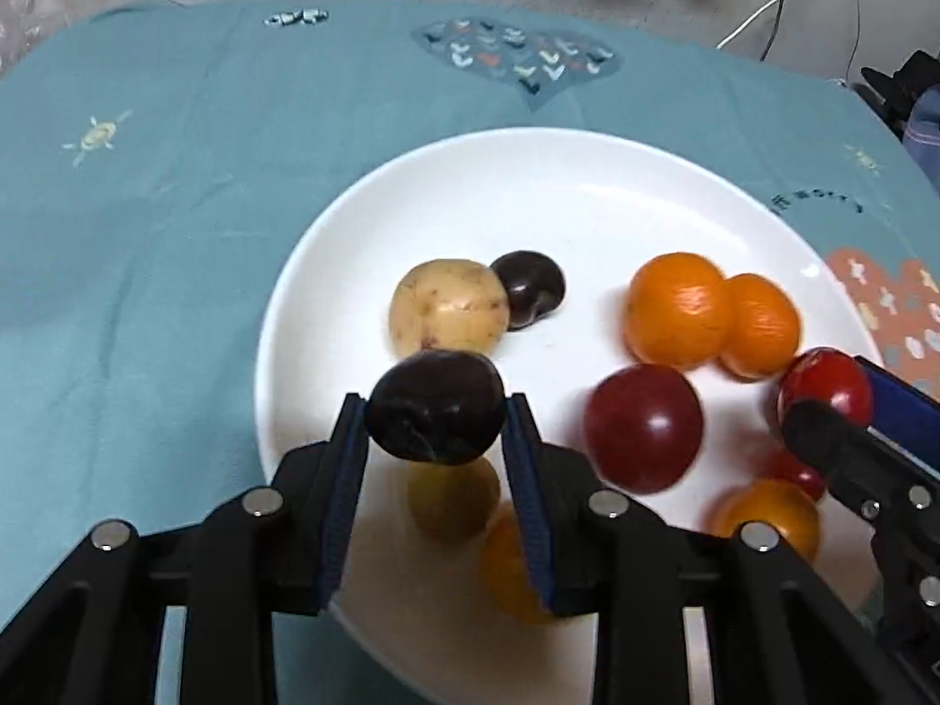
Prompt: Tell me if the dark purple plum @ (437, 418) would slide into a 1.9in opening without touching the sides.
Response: yes

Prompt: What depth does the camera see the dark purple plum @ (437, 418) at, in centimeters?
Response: I'd estimate 10.8cm.

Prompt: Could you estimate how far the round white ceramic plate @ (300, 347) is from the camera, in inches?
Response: About 6.4in from the camera.

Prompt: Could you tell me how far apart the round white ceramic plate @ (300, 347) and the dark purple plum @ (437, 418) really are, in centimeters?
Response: Around 7.0cm.

